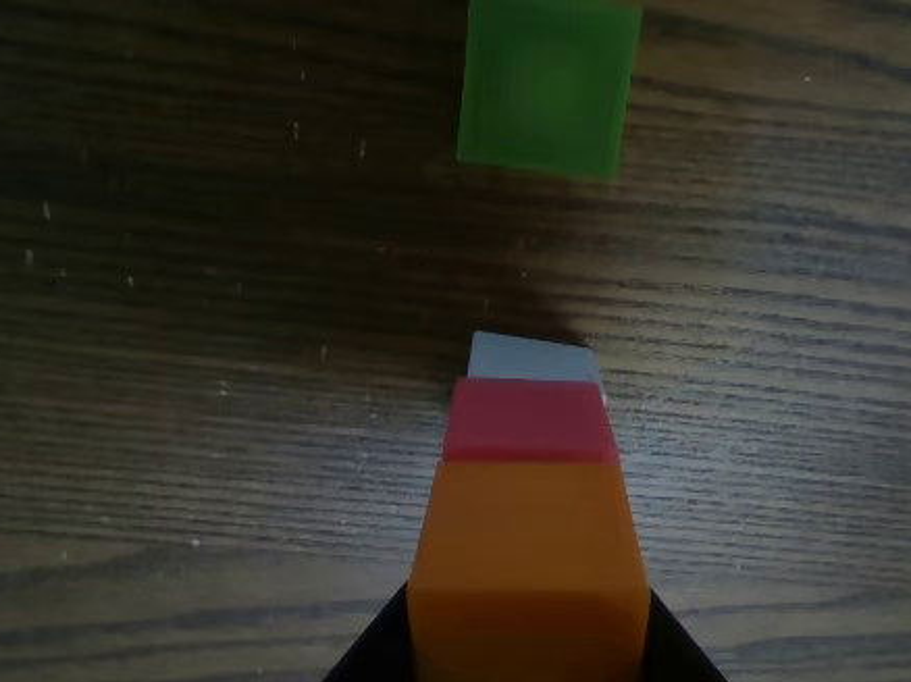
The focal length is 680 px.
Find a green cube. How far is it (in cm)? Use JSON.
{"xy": [548, 86], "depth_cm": 10.3}
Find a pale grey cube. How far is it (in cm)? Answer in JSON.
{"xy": [533, 360], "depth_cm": 13.9}
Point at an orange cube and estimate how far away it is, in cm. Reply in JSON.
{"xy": [529, 562], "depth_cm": 8.2}
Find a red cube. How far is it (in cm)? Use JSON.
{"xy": [527, 423], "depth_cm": 10.7}
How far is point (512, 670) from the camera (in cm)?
8.0
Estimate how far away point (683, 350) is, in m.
0.146
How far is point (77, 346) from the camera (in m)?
0.143
